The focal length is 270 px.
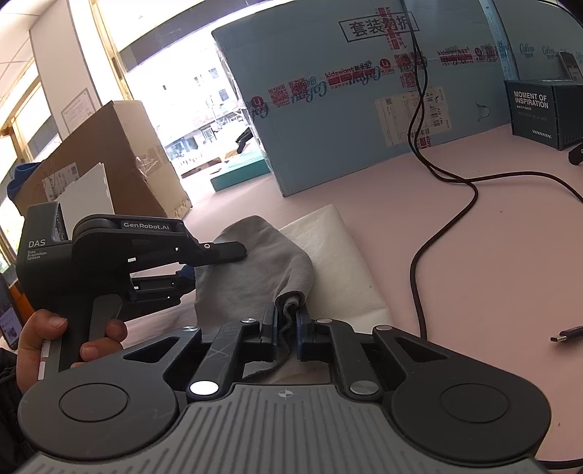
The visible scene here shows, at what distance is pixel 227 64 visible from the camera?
12.30 inches

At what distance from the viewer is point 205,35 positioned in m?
2.71

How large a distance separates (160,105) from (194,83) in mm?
542

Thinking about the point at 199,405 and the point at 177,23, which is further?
the point at 177,23

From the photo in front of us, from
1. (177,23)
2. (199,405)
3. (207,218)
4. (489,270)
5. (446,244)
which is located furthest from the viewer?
(177,23)

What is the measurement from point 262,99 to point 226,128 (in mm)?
3323

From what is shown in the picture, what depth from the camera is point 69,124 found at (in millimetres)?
1391

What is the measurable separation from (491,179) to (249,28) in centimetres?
36.3

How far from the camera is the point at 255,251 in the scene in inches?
7.98

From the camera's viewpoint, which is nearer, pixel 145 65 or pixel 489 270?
pixel 489 270

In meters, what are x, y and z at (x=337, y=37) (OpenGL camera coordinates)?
(0.077, 0.291, -0.298)

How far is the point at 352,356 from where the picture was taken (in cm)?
7.0

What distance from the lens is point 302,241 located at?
8.76 inches

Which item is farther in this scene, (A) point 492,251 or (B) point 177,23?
(B) point 177,23

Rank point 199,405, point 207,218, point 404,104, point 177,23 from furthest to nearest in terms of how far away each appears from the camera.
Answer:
1. point 177,23
2. point 207,218
3. point 404,104
4. point 199,405

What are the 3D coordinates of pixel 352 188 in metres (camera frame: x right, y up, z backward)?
(0.090, 0.071, -0.344)

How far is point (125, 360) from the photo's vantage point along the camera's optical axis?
0.199 ft

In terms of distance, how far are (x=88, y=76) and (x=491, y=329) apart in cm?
221.5

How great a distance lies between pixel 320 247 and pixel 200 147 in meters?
3.56

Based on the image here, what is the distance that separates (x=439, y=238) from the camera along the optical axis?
0.19 metres

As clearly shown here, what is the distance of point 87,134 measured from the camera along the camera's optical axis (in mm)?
387

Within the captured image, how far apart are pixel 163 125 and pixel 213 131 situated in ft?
2.38

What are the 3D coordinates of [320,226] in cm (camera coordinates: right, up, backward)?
(3.2, 1.5, -23.6)
